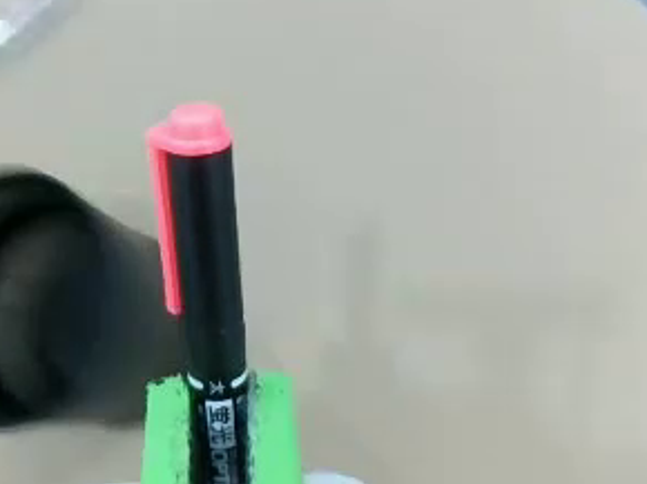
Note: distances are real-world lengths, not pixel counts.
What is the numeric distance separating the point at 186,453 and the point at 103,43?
0.279 m

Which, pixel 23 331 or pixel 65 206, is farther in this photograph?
pixel 23 331

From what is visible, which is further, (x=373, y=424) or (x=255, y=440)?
(x=373, y=424)

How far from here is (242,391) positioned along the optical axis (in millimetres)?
130

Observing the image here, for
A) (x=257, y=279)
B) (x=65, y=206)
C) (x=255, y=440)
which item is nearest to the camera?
(x=255, y=440)

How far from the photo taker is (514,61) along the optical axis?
327 mm

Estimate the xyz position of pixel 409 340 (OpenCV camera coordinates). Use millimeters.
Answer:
(34, 38, 312)

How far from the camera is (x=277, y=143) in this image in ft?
1.097

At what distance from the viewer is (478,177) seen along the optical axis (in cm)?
32.1

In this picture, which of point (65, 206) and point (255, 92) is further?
point (255, 92)

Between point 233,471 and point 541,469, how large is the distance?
0.199m

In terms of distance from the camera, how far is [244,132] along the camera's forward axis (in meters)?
0.337

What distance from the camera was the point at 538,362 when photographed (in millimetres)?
304

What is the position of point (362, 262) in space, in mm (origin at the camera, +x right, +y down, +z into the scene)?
(16, 8, 320)

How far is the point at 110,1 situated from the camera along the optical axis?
359 mm

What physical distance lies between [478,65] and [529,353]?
119mm

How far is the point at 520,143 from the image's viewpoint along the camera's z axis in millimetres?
321

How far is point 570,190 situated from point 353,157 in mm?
89

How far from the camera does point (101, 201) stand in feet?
1.116

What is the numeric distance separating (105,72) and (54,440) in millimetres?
165

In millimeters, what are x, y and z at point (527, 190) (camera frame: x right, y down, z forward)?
(82, -20, 317)

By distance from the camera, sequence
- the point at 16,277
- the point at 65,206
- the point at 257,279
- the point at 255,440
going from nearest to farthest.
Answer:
the point at 255,440
the point at 65,206
the point at 16,277
the point at 257,279

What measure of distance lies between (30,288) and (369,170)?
0.145m
